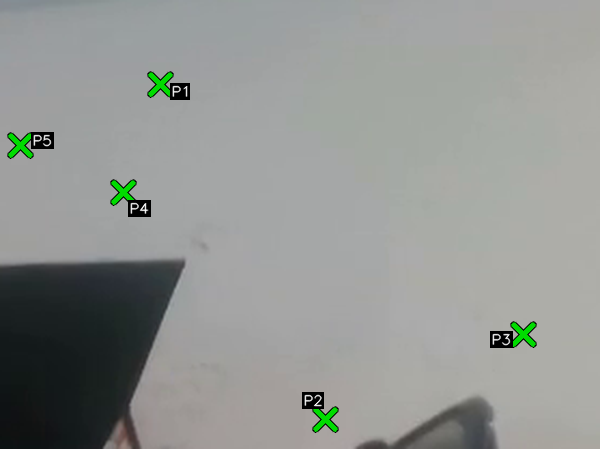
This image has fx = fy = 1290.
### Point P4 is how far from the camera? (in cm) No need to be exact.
57

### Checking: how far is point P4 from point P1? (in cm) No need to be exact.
11

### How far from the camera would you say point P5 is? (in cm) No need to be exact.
63

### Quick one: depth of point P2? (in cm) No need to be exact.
41

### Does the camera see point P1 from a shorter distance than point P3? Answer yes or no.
No.

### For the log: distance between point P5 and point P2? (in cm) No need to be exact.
28

